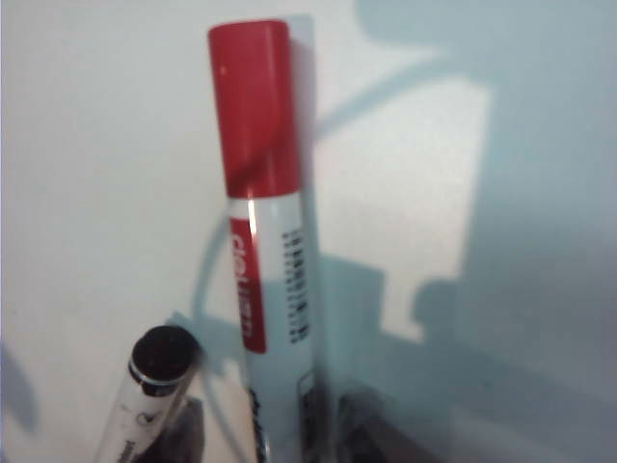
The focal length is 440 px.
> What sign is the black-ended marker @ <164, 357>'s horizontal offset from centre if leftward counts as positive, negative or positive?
Positive
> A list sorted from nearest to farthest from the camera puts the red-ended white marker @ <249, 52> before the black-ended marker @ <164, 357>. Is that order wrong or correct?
Correct
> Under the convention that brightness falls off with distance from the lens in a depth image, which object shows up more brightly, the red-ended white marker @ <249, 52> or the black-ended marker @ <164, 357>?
The red-ended white marker
